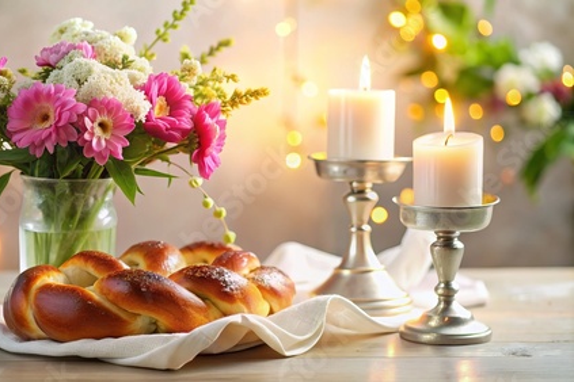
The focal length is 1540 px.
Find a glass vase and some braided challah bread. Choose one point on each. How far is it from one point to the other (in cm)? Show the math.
Glass vase: at (65, 220), depth ≈ 154.2 cm
Braided challah bread: at (143, 293), depth ≈ 141.1 cm
Gap across the image ≈ 10.7 cm
Depth gap = 154.2 - 141.1 = 13.1 cm
Total distance = √(gap across the image² + depth gap²) = √(10.7² + 13.1²) = 16.9 cm
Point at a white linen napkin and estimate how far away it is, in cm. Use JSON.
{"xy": [234, 329], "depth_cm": 143.6}
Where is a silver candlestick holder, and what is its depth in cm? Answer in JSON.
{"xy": [360, 249], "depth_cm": 164.6}
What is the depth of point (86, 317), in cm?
142.1
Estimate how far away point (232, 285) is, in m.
1.459
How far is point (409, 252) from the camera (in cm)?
181.4
